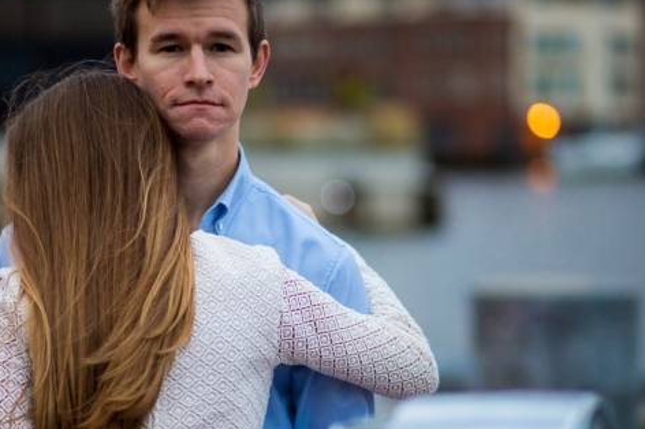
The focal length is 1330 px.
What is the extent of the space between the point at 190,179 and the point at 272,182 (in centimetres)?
5720

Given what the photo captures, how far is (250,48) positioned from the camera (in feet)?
7.23

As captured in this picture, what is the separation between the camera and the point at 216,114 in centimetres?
212

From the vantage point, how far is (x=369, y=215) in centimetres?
6436

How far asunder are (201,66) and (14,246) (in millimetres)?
411

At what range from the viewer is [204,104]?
212 cm

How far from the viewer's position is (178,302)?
1873mm

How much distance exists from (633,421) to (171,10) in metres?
5.35

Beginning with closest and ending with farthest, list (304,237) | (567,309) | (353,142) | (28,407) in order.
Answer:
(28,407) → (304,237) → (567,309) → (353,142)

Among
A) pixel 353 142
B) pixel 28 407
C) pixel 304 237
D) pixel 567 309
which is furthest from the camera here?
pixel 353 142

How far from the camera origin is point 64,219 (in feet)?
6.25

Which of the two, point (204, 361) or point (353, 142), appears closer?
point (204, 361)

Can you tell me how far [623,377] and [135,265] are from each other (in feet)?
17.7

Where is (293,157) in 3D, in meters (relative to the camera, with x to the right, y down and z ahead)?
(-1.37, -2.63, 61.80)

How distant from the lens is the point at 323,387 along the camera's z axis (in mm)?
2144

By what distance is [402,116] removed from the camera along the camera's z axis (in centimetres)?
6739

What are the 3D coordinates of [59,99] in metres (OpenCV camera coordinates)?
(-0.39, -0.17, 1.97)

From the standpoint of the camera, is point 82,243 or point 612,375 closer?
point 82,243

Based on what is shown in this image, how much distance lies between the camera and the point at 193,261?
1.94m

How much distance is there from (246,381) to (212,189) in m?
0.43

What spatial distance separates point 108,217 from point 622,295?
17.8 feet

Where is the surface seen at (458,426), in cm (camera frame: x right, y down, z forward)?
(18, 28, 175)

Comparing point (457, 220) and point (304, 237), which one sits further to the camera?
point (457, 220)
